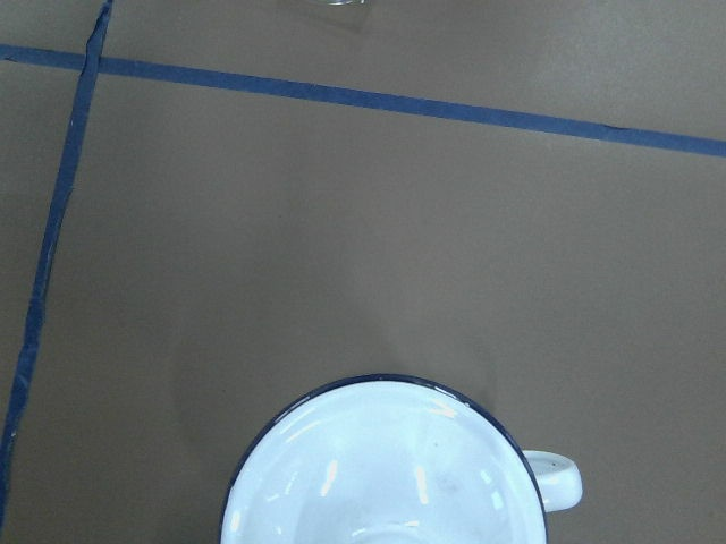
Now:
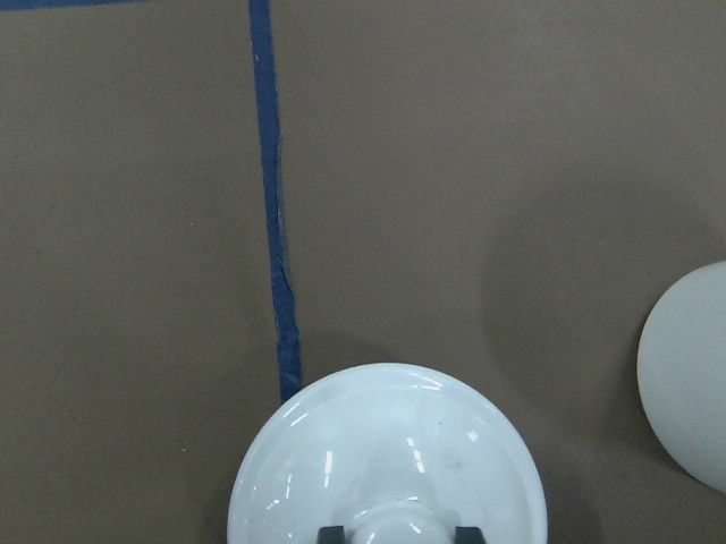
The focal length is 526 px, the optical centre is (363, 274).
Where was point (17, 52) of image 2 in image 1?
out of view
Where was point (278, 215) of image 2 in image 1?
[54, 251]
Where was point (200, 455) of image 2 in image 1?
out of view
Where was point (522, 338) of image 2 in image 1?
[215, 393]
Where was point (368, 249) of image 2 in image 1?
[115, 294]
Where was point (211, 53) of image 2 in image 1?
[41, 110]
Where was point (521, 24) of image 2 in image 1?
[296, 137]
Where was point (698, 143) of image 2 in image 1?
[413, 269]
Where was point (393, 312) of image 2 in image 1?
[120, 348]
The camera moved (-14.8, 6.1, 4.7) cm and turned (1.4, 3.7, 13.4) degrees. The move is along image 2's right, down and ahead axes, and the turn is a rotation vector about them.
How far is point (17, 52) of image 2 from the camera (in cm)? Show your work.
In image 1: out of view, so can't triangulate
Estimated depth: about 23.5 cm
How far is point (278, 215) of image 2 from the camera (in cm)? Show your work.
In image 1: (54, 251)
Lens distortion: small
Corrected for the turn = (54, 251) rotated by (-1.4, -3.7, -13.4) degrees = (11, 342)
Parallax in x = 11 - 278 = -267 px
Pixels from centre = 11 - 363 = -352 px
Depth = (focal length * move right - pixels from centre * move ahead) / parallax = (526 * (-14.8) - (-352) * 4.7) / (-267) = (-7784.8 - (-1654.4)) / (-267) = -6130.4 / (-267) = 23.0 cm
